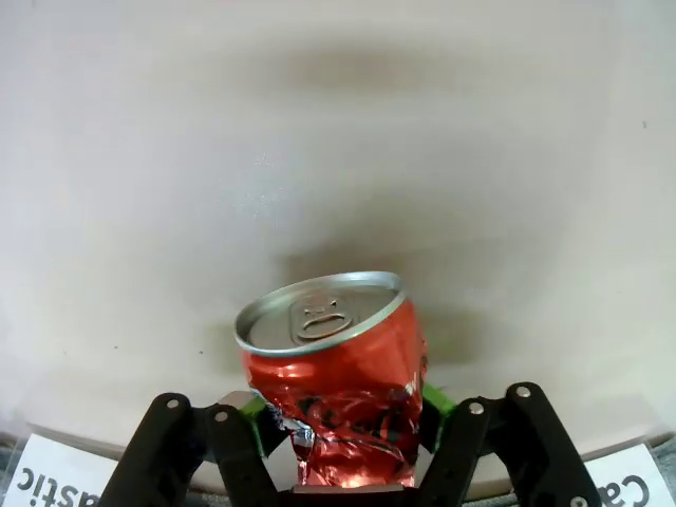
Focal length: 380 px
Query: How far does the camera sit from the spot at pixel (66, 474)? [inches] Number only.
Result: 6.5
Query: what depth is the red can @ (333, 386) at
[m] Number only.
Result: 0.108
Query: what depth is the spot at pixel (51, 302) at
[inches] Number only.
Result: 6.1
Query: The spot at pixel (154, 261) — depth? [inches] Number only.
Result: 5.9
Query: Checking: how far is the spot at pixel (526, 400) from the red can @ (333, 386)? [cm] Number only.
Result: 5.9
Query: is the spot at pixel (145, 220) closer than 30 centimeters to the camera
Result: yes
